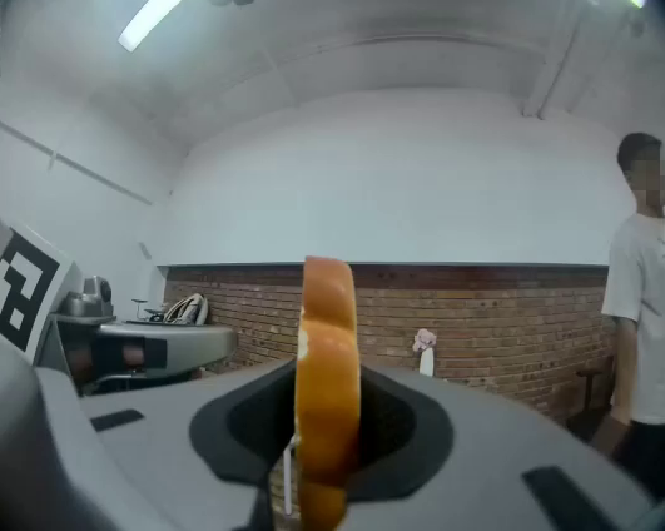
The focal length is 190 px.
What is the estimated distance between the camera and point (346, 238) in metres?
1.08

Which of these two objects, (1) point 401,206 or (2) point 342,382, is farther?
(1) point 401,206

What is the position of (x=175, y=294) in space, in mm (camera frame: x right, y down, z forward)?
(-1584, 292, 1592)

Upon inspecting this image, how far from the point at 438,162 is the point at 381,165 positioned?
0.38 m

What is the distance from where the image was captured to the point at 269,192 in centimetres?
129.2

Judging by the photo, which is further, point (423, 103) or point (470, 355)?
point (423, 103)

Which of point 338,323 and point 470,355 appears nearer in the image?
point 338,323

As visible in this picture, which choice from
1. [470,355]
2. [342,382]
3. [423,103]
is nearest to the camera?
[342,382]

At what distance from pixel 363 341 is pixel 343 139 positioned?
1.39 m

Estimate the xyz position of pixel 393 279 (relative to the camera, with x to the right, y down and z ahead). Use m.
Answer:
(0.369, 0.086, 1.105)

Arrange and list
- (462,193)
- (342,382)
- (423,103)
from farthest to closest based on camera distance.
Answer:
1. (423,103)
2. (462,193)
3. (342,382)

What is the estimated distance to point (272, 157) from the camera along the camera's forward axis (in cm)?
136.8

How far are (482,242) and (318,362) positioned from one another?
1.17 meters

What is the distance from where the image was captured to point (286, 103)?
1440 millimetres

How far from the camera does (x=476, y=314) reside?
924 mm

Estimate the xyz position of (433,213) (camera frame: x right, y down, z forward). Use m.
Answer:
(0.580, -0.300, 0.990)

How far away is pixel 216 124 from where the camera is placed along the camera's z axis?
159.4 cm

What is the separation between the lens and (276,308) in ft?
4.16

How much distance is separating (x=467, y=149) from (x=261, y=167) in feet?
5.04

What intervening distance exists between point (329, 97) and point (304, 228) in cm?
134.9

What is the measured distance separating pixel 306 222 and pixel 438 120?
127.5cm

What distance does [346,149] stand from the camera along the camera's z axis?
1.22 metres

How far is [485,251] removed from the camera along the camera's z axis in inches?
34.23
